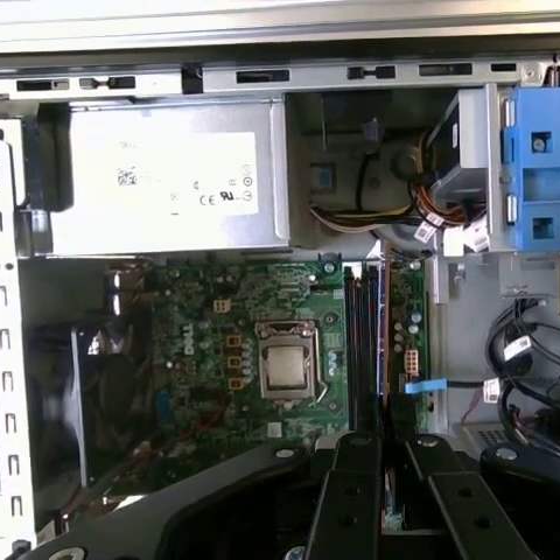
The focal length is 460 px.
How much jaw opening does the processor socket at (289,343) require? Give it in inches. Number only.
2.0
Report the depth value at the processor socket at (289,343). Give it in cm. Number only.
38.8
